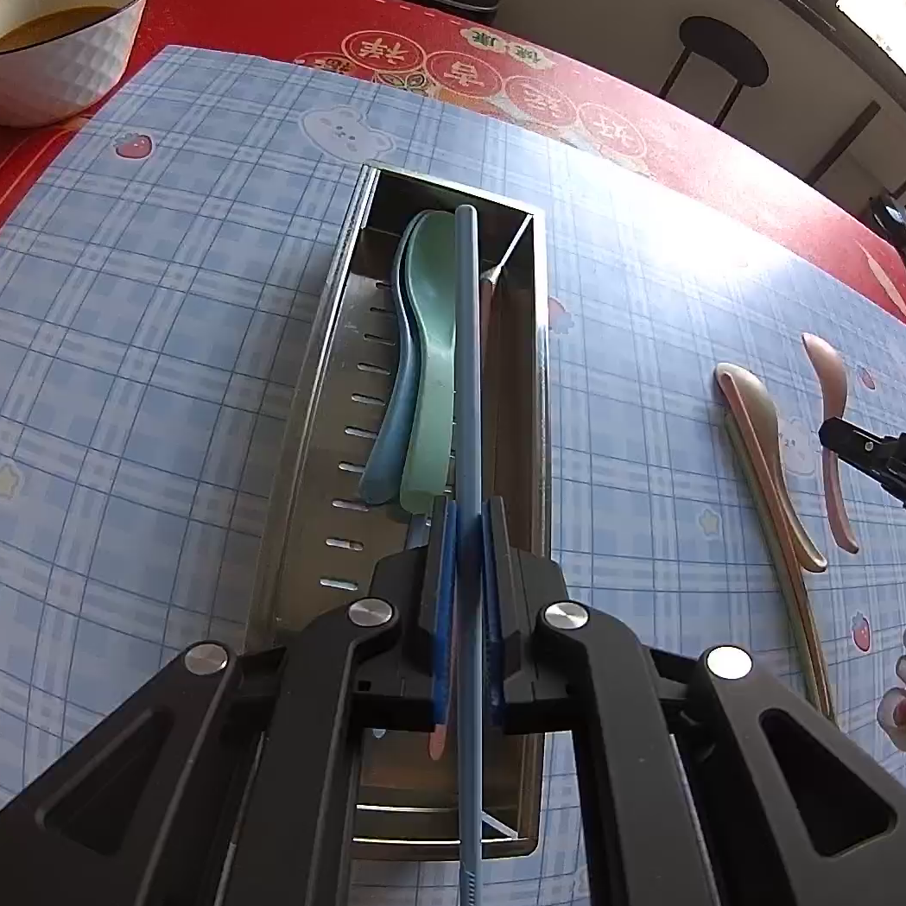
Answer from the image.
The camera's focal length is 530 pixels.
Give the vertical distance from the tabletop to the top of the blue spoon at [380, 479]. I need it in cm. 2.2 cm
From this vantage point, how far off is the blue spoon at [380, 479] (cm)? 19.9 cm
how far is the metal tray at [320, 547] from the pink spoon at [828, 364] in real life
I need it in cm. 29.7 cm
